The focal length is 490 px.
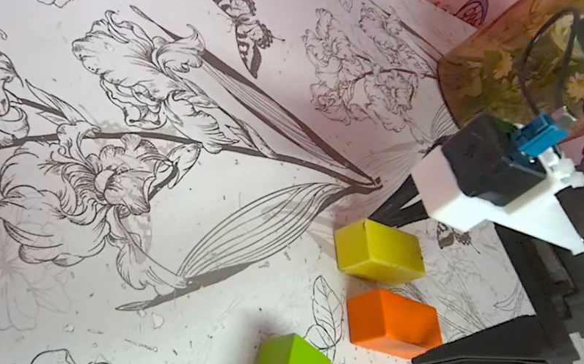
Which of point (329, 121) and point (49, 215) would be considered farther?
point (329, 121)

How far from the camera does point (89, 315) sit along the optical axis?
228 millimetres

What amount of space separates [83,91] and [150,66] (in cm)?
5.7

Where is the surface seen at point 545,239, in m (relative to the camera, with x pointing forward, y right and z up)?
(0.286, 0.127, -0.028)

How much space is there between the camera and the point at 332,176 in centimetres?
40.9

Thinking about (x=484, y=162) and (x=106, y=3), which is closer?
(x=484, y=162)

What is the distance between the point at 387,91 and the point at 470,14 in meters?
0.377

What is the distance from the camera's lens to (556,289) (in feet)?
0.954

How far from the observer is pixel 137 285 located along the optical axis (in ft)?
0.826

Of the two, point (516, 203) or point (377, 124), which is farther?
point (377, 124)

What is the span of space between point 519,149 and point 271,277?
154 mm

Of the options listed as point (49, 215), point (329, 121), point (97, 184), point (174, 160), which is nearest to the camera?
point (49, 215)

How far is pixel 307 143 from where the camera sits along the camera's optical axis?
15.85 inches

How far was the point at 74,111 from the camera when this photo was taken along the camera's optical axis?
26.3cm

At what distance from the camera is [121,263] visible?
250 millimetres

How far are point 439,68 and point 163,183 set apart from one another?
45.0 centimetres

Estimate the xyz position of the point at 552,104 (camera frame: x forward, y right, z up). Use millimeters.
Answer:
(557, 253, 74)

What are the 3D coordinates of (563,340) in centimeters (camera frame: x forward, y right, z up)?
(28.2, 13.2, -7.5)

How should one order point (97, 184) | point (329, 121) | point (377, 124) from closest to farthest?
point (97, 184) → point (329, 121) → point (377, 124)

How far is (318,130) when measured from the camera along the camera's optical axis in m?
0.420

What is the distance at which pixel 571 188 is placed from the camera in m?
0.307

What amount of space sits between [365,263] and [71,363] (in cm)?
20.6

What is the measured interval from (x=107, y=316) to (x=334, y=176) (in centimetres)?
22.4
